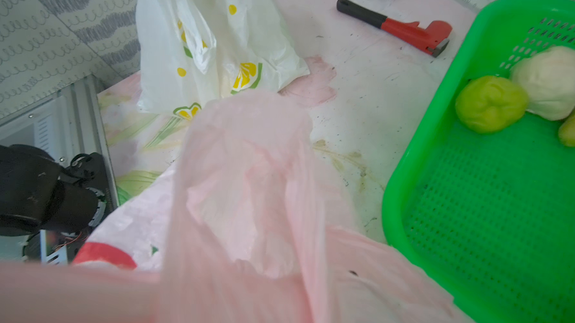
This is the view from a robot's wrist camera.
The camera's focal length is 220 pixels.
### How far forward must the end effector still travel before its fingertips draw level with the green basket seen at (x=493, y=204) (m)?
The remaining forward travel before the fingers are even with the green basket seen at (x=493, y=204) is 0.165 m.

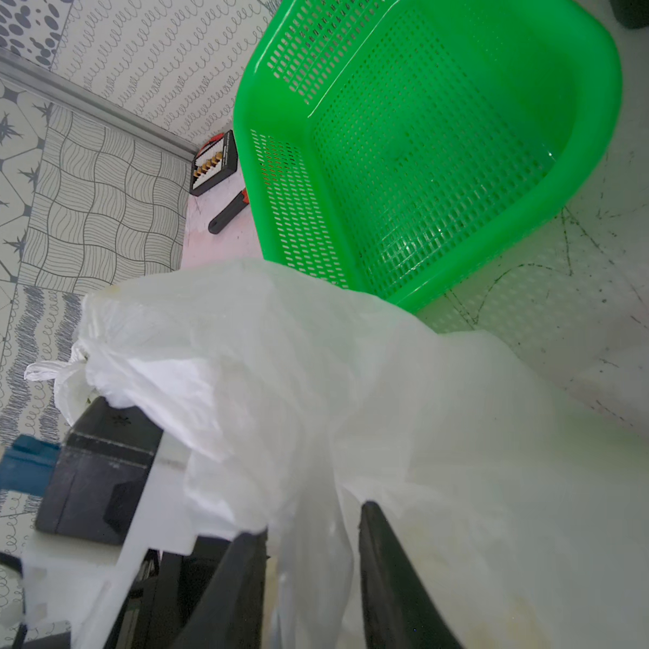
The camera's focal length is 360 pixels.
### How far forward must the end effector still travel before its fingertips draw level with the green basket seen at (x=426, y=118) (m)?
The remaining forward travel before the fingers are even with the green basket seen at (x=426, y=118) is 0.339 m.

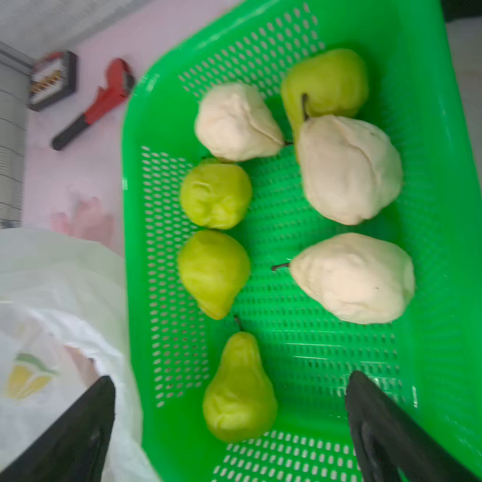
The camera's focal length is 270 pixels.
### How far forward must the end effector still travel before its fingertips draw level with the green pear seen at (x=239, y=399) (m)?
The remaining forward travel before the fingers are even with the green pear seen at (x=239, y=399) is 0.089 m.

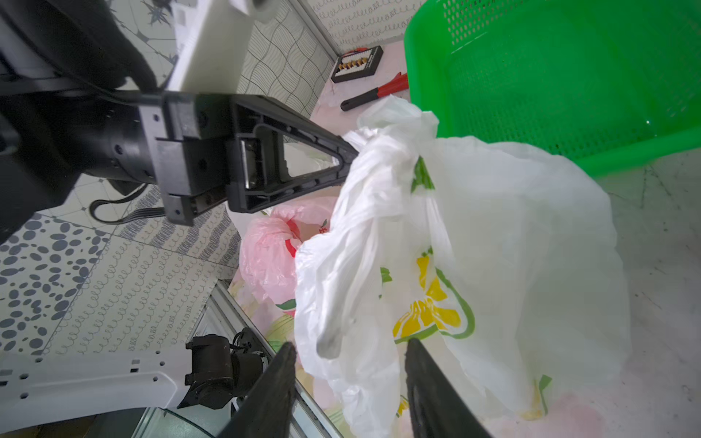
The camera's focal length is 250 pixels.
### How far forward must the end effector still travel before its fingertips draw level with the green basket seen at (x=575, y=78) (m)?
The remaining forward travel before the fingers are even with the green basket seen at (x=575, y=78) is 0.309 m.

